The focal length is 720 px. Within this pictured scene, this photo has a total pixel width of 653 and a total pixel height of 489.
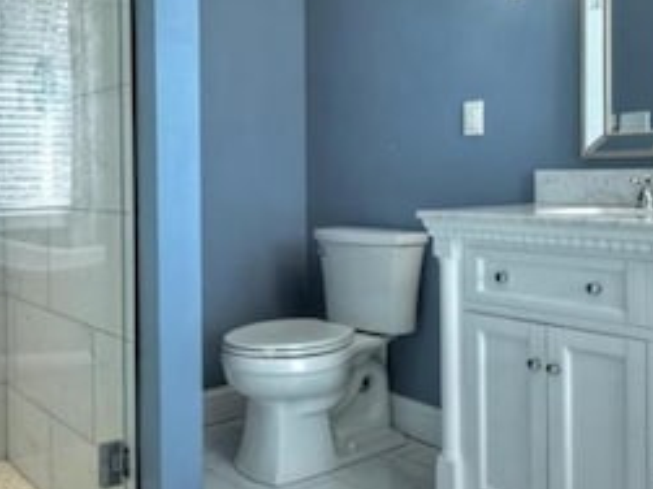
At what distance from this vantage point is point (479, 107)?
2.42 m

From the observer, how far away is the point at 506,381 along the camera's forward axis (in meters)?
1.87

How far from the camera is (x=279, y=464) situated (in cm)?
228

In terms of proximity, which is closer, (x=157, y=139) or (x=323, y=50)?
(x=157, y=139)

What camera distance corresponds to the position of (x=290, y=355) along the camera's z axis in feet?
7.09

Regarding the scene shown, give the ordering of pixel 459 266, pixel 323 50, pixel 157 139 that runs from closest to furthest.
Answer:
pixel 157 139 → pixel 459 266 → pixel 323 50

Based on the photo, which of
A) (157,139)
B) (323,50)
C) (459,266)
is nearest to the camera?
(157,139)

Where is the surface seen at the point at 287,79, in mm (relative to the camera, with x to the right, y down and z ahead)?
(-174, -681, 2904)

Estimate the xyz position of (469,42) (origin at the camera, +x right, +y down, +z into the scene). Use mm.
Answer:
(446, -668, 2418)

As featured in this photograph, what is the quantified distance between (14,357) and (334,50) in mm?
1648

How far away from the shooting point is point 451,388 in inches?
77.7

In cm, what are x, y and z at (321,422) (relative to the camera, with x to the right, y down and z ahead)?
(-4, 55, 238)

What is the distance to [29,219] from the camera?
197 cm

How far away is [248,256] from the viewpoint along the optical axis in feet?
9.27

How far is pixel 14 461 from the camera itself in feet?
6.95

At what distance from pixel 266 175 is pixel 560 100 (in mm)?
1122

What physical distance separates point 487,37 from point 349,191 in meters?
0.77

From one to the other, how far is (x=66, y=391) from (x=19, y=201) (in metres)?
0.57

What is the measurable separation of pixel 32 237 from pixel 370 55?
1417 millimetres

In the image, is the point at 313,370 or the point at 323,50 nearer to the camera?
the point at 313,370

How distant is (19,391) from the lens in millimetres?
2086

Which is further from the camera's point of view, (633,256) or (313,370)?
(313,370)

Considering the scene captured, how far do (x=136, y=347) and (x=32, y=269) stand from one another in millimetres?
607
